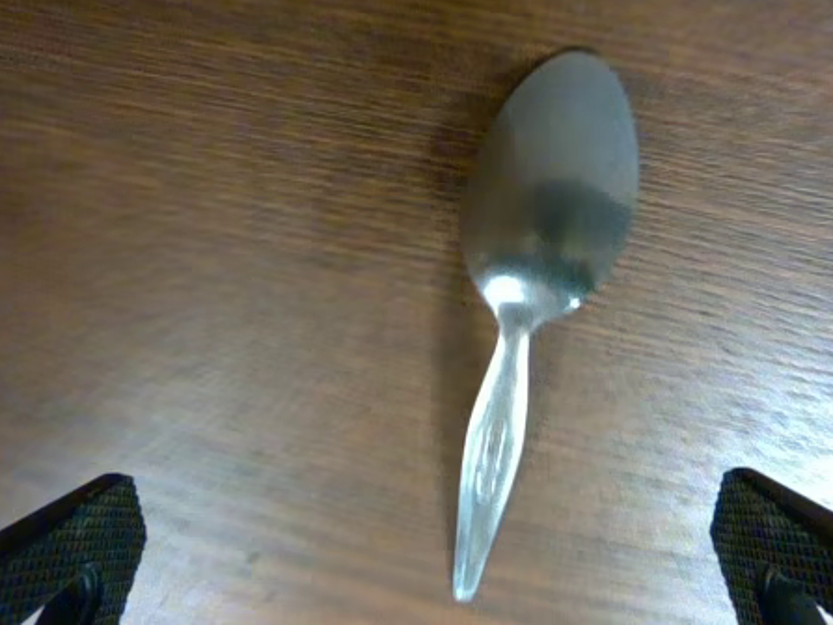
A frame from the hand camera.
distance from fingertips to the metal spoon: 5.4 centimetres
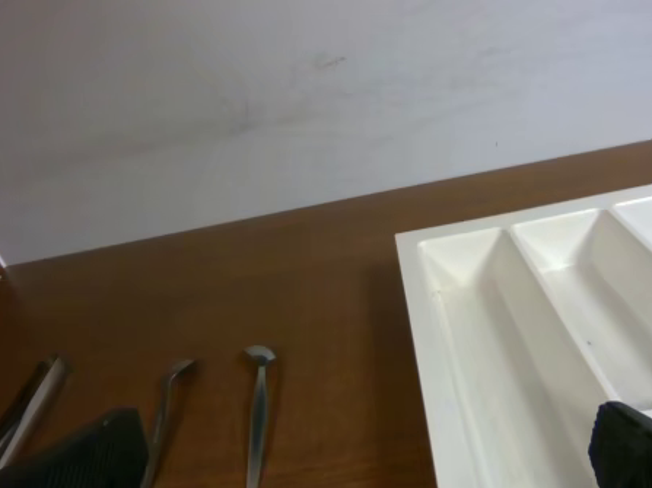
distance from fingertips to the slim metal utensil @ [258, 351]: 31.4 centimetres
